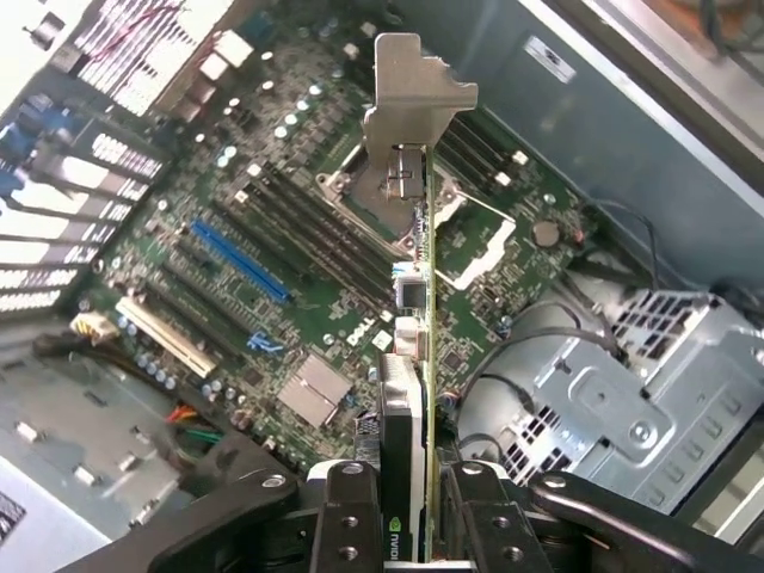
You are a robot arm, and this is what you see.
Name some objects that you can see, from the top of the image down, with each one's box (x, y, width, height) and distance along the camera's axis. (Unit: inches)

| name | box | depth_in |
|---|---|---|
| black cable | [698, 0, 66, 55] | 15.0 |
| green motherboard | [86, 13, 505, 456] | 14.2 |
| black cable | [591, 199, 69, 91] | 12.9 |
| black cable | [568, 258, 85, 31] | 15.0 |
| black cable | [561, 272, 57, 75] | 15.1 |
| black cable | [709, 281, 55, 47] | 12.0 |
| black cable | [455, 327, 166, 100] | 12.0 |
| black cable | [32, 331, 60, 27] | 11.9 |
| black cable | [80, 344, 95, 55] | 13.9 |
| black cable | [481, 372, 54, 43] | 15.1 |
| black cable | [457, 432, 47, 30] | 14.4 |

